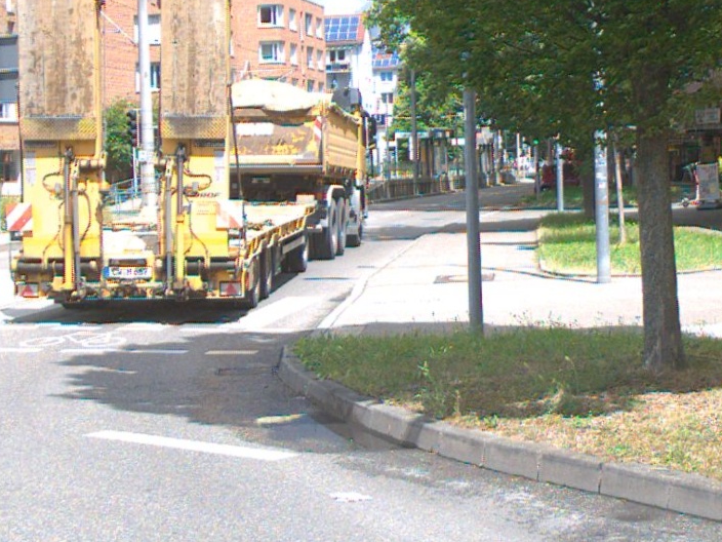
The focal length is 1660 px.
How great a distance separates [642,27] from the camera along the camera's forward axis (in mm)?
9587

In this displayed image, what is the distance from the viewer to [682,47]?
10006mm

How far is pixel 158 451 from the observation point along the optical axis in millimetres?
10139

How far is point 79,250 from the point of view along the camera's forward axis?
17721 mm

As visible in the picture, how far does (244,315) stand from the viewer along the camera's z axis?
19.3m

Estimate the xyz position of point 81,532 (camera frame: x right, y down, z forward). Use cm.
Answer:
(-131, 116, 788)

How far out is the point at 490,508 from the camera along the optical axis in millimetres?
8211

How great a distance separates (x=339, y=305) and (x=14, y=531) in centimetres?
1251

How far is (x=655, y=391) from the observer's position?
10.3m

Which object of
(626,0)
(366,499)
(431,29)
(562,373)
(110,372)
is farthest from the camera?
(110,372)

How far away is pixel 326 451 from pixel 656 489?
2.62m

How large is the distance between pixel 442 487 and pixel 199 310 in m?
11.3

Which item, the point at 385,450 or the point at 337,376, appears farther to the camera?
the point at 337,376

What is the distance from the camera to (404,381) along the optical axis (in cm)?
1130

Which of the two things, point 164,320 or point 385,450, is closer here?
point 385,450

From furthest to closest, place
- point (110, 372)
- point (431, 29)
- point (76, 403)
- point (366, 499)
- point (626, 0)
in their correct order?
point (110, 372) > point (76, 403) > point (431, 29) > point (626, 0) > point (366, 499)

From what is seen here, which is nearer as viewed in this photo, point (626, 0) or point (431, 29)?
point (626, 0)

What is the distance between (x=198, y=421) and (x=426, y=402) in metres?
1.73

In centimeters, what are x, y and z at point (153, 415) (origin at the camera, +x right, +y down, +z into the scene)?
(-144, 95, 1162)

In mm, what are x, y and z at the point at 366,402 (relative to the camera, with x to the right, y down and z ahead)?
(40, 822, 10894)

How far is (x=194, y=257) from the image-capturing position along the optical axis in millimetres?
17671

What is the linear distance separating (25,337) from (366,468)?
877 centimetres

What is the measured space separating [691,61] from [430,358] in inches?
121
